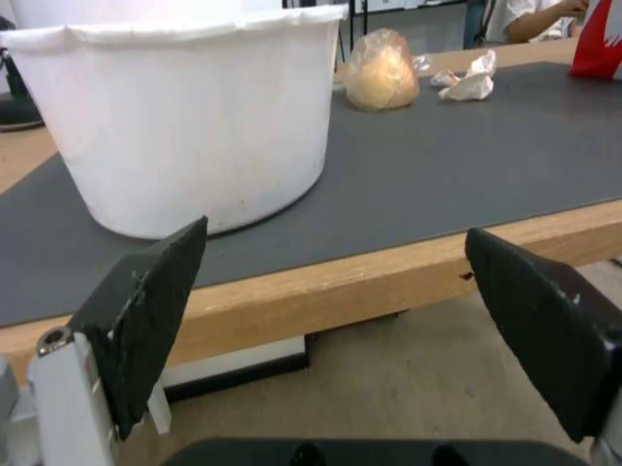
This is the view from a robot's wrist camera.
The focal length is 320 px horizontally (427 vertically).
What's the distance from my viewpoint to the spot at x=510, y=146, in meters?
0.288 meters
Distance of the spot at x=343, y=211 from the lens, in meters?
0.216 meters
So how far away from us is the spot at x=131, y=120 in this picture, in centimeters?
15.3 centimeters
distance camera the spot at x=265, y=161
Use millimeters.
186 millimeters
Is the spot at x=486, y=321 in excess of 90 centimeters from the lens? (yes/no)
yes
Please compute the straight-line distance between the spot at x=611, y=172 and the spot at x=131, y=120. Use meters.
0.326 meters
